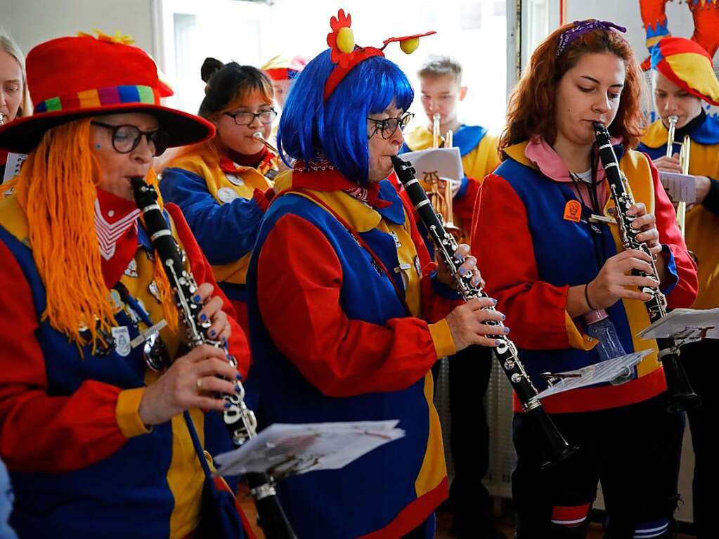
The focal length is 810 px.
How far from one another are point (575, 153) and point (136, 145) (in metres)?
1.13

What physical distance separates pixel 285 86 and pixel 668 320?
2213 millimetres

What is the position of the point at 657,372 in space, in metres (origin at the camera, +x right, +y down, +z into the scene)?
(0.72, 0.25, 1.98)

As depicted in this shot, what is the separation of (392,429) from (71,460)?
492 mm

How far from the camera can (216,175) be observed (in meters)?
2.75

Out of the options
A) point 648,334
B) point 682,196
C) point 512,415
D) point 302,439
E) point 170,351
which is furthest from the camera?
point 512,415

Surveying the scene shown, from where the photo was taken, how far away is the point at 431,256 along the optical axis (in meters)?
2.20

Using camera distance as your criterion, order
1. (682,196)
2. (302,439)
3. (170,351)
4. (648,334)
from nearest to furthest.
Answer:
(302,439), (170,351), (648,334), (682,196)

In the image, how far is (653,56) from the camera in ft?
9.12

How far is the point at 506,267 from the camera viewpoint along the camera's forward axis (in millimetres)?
1910

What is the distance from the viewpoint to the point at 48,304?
4.21 feet

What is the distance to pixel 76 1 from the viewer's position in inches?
189

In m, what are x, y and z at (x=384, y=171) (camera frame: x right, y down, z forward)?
(0.05, -0.21, 1.72)

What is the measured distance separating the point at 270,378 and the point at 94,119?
24.7 inches

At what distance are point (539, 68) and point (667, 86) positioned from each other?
95 centimetres

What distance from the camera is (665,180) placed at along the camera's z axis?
2.48m

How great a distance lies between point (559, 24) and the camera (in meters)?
3.27

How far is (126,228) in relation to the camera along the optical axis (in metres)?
1.41

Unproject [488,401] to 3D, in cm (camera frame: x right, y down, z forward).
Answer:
(51, 52, 321)

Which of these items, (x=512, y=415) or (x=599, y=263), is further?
(x=512, y=415)

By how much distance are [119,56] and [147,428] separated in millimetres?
638

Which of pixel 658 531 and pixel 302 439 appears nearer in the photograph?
pixel 302 439
